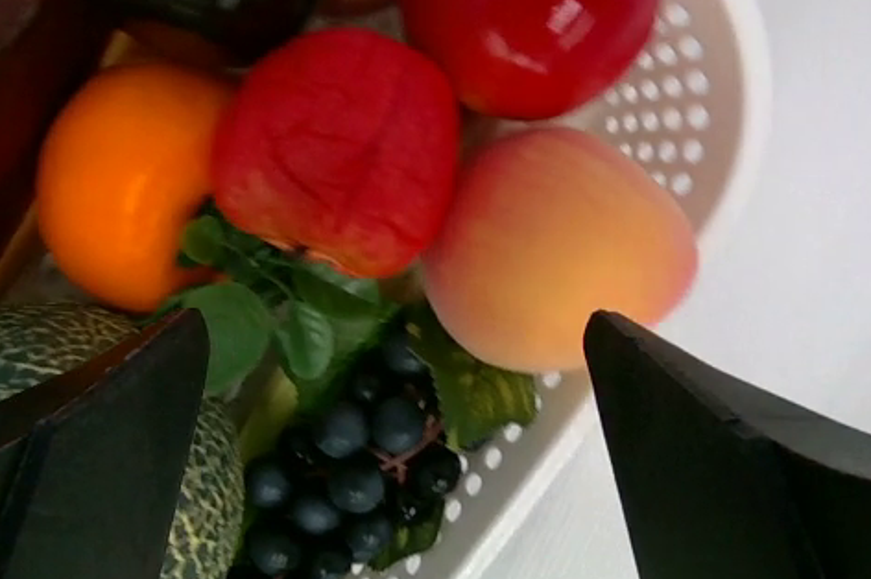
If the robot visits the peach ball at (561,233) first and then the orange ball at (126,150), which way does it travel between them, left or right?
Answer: Left.
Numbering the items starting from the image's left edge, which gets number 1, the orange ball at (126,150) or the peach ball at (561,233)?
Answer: The orange ball.
